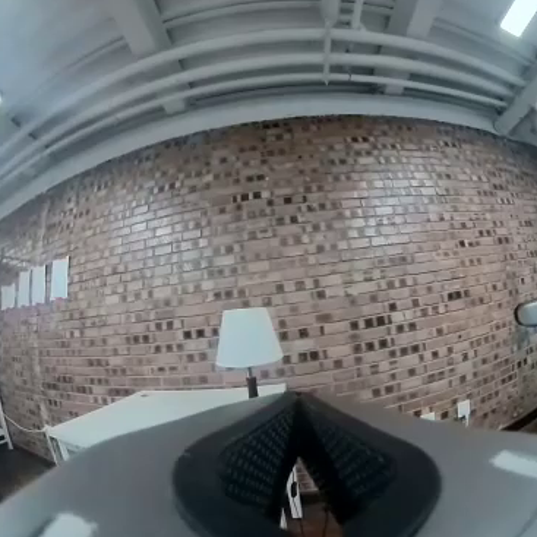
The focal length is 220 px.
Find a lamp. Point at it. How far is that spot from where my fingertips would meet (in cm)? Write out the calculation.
Where the fingertips would meet: pixel (310, 387), depth ≈ 11.0 cm
Lamp: pixel (248, 344), depth ≈ 61.6 cm
Forward = object depth - fingertip depth = 61.6 - 11.0 = 50.6 cm
Right of the fingertips ≈ -14.5 cm
Down from the fingertips ≈ 11.7 cm
Straight-line distance = sqrt(forward^2 + right^2 + down^2) = sqrt(50.6^2 + (-14.5)^2 + 11.7^2) = 53.9 cm
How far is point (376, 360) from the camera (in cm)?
106.9
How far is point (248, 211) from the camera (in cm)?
118.3
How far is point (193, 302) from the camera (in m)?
1.10
